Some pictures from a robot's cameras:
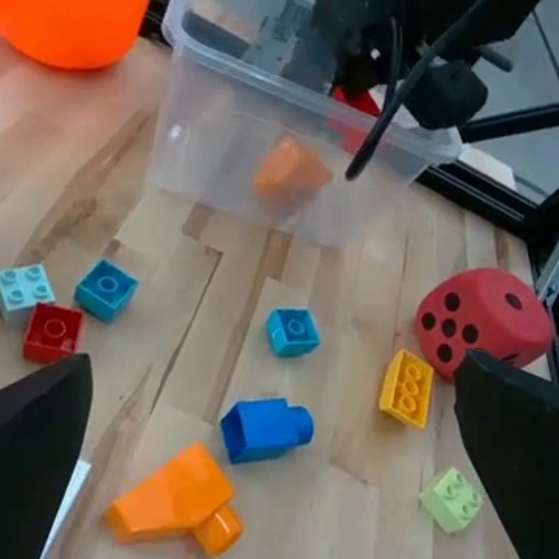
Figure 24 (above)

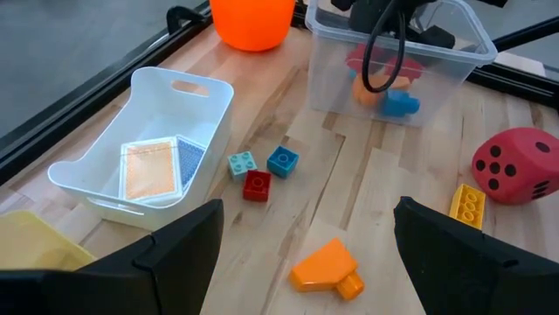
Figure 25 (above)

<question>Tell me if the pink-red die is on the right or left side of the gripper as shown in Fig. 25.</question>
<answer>right</answer>
